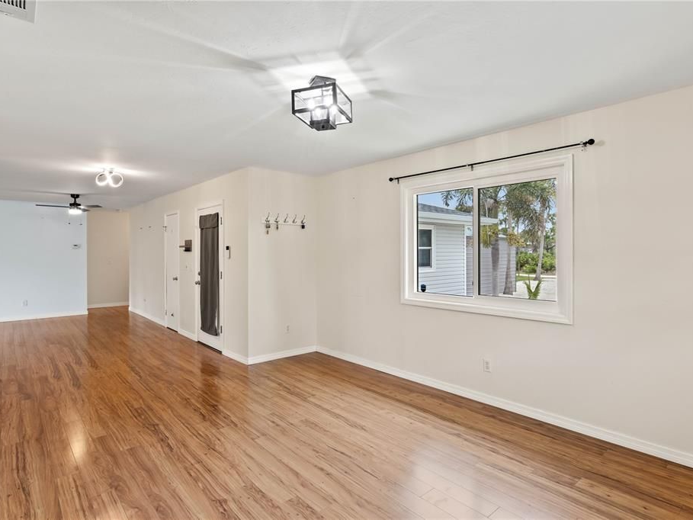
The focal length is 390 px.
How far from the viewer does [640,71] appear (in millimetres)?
2319

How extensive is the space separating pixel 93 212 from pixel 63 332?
158 inches

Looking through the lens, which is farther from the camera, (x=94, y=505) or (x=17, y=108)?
(x=17, y=108)

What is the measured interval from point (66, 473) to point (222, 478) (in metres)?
1.01

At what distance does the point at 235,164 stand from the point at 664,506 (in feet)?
15.6

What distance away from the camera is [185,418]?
11.0 feet

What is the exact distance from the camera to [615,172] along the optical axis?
2.85m

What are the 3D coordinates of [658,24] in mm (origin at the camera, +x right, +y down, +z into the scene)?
(1492, -1125, 1847)

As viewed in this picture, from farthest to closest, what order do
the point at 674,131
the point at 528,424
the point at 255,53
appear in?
the point at 528,424 → the point at 674,131 → the point at 255,53

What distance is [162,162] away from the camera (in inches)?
181

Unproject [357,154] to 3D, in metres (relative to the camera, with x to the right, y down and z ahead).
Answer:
(0.12, -1.17, 4.30)

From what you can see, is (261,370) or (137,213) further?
(137,213)

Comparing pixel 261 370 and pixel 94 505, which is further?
pixel 261 370

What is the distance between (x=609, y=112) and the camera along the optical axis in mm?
2867

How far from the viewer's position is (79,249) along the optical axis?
8800 millimetres

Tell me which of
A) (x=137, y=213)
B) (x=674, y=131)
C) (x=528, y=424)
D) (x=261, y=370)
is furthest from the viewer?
(x=137, y=213)

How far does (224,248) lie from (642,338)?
15.4 feet

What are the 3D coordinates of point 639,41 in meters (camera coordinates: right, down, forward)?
(1.51, -1.12, 1.99)

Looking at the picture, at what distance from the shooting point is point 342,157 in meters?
4.43

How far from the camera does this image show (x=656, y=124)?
2664mm

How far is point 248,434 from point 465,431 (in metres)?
1.70

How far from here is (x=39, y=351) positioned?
5603 mm

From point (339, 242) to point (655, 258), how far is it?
3.39 metres
